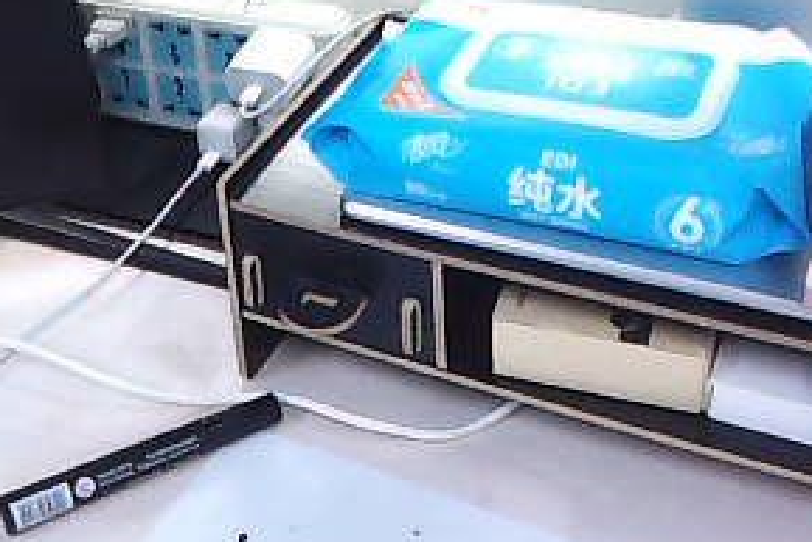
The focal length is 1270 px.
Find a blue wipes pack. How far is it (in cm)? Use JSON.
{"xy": [656, 133], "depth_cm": 50.8}
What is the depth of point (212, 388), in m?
0.65
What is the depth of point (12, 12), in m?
0.66
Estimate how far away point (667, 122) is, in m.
0.51
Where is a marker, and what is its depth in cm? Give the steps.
Position in the image: (49, 498)
Opposite edges: (0, 518), (280, 406)
Apparent size = sqrt((280 - 0)**2 + (518 - 406)**2) = 302 px
Real size ~ 13.9 cm
Distance = focal length * real size / apparent size = 1270 * 13.9 / 302 = 58.5 cm
